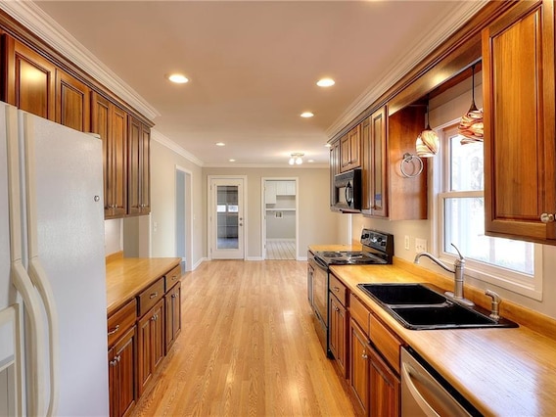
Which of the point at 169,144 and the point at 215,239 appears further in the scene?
the point at 215,239

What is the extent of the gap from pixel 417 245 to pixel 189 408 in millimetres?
2184

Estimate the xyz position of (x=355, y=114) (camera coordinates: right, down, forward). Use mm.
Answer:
(778, -947, 3071)

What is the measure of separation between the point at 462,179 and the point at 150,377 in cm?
276

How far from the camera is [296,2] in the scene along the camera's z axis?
1.44 metres

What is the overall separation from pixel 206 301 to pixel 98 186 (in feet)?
11.4

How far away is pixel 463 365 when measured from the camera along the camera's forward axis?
1.13 meters

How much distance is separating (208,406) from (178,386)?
0.37 metres

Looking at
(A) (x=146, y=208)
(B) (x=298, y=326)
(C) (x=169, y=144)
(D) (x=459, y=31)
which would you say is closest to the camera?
(D) (x=459, y=31)

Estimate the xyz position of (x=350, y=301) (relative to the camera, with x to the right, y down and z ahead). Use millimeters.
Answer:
(522, 671, 2198)

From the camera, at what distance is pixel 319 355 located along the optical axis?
294cm

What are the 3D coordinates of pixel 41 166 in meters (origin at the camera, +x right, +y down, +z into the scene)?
(-0.79, -0.14, 1.00)

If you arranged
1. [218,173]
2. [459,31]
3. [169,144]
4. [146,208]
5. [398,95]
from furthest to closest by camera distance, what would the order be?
[218,173]
[169,144]
[146,208]
[398,95]
[459,31]

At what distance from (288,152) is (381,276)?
12.3ft

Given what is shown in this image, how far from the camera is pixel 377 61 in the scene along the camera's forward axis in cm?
208

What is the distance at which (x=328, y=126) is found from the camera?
151 inches

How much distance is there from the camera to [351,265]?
9.24 ft

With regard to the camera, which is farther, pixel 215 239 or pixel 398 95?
pixel 215 239

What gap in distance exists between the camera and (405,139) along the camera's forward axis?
99.2 inches

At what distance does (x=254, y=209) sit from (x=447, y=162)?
221 inches

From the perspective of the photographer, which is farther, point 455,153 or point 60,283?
point 455,153

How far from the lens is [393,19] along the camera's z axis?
62.8 inches

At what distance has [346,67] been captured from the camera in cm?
215
